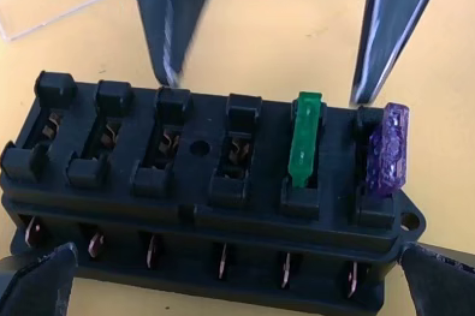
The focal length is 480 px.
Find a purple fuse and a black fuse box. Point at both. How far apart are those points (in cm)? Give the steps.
Purple fuse: pixel (387, 153), depth ≈ 10.4 cm
Black fuse box: pixel (171, 191), depth ≈ 11.2 cm
Gap across the image ≈ 4.8 cm
Depth gap = 11.2 − 10.4 = 0.8 cm
Distance = √(gap across the image² + depth gap²) = √(4.8² + 0.8²) = 4.9 cm
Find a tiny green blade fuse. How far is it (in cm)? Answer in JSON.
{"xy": [309, 101], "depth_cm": 11.2}
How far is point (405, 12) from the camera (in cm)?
8.2
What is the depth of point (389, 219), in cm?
10.3
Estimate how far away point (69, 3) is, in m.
0.184
